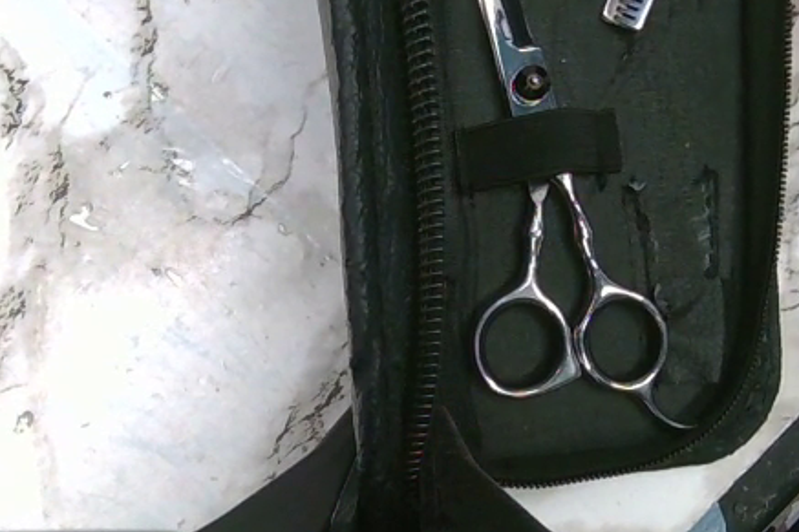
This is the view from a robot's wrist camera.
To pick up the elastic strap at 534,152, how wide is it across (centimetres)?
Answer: I'd say 1.7 centimetres.
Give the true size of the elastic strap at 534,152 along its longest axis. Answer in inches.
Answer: 1.7 inches.
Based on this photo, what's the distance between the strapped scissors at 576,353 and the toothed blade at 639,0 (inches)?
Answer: Roughly 3.6 inches.
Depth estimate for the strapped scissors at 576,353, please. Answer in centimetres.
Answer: Its depth is about 18.9 centimetres.
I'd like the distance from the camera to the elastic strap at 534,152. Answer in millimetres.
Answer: That's 181 millimetres.
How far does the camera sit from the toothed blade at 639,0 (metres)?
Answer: Maybe 0.183 metres.
